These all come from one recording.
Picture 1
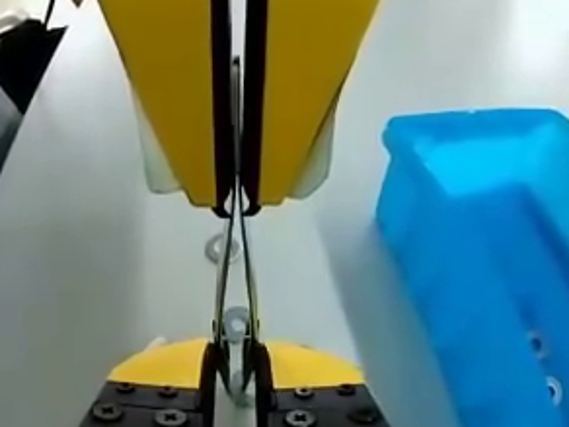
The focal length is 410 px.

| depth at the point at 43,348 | 138 mm. |
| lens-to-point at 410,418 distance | 136 mm. |
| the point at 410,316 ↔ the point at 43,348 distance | 149 mm. |
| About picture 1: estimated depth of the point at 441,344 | 148 mm. |
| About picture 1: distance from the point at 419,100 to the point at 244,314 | 202 mm. |
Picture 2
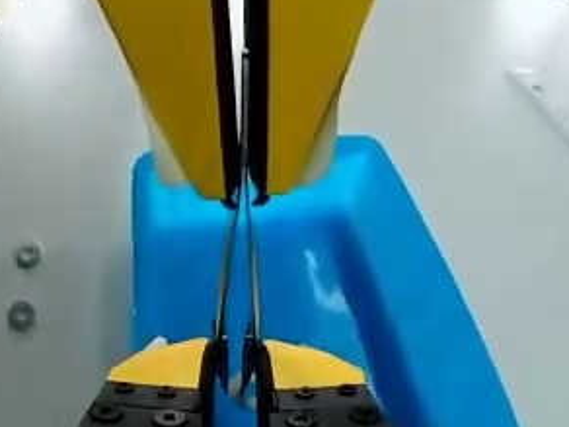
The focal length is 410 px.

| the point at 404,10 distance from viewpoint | 473 mm. |
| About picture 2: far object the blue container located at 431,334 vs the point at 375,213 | The point at 375,213. |
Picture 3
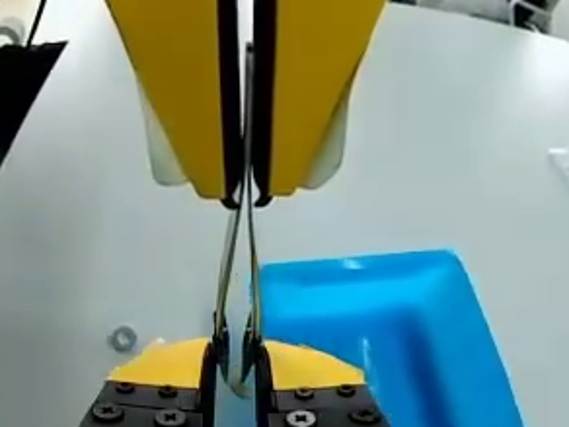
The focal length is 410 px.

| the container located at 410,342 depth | 241 mm. |
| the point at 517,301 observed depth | 275 mm. |
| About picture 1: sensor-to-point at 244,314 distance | 161 mm. |
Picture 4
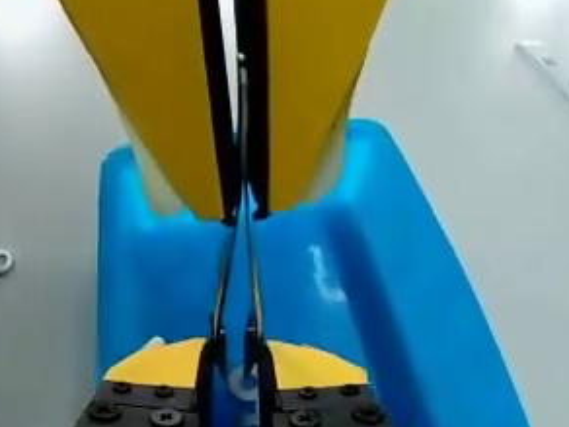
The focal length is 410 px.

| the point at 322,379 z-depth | 90 mm. |
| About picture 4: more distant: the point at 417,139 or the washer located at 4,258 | The point at 417,139. |
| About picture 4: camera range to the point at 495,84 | 305 mm. |
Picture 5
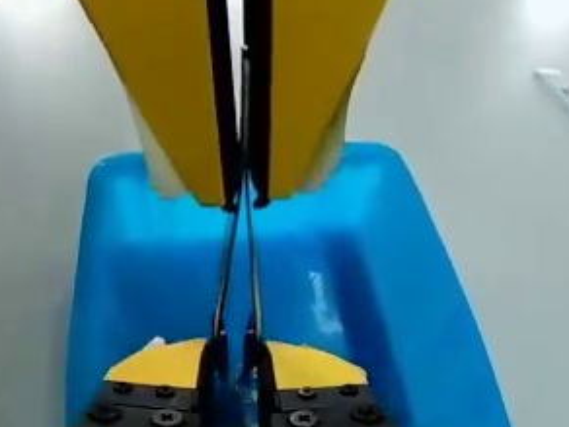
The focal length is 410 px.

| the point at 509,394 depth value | 155 mm. |
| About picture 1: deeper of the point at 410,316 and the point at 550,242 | The point at 550,242. |
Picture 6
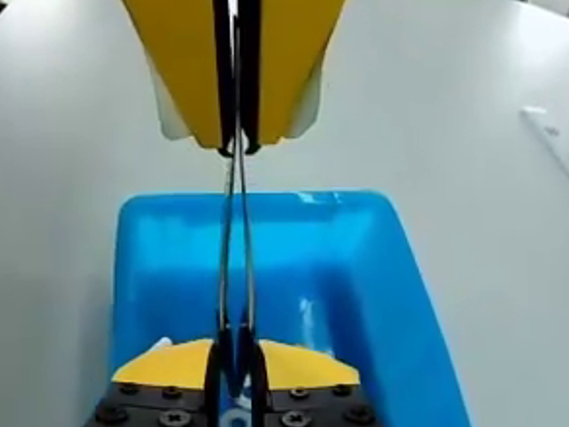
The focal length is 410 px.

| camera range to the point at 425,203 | 271 mm. |
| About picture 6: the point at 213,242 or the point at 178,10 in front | The point at 178,10. |
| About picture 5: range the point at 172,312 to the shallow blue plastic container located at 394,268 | 91 mm. |
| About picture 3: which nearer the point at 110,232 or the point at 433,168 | The point at 110,232. |
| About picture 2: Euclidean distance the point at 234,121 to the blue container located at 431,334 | 141 mm. |
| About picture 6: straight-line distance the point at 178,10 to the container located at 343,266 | 174 mm. |
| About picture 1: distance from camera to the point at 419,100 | 278 mm. |
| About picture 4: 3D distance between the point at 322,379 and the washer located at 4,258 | 170 mm. |
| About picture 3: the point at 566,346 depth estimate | 250 mm. |
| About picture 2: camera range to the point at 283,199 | 219 mm. |
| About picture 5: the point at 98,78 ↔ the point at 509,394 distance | 311 mm. |
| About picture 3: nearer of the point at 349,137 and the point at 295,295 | The point at 295,295. |
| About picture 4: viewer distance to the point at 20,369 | 143 mm. |
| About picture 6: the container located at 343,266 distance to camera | 214 mm. |
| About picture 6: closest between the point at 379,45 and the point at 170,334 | The point at 170,334. |
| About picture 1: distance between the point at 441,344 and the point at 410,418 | 31 mm. |
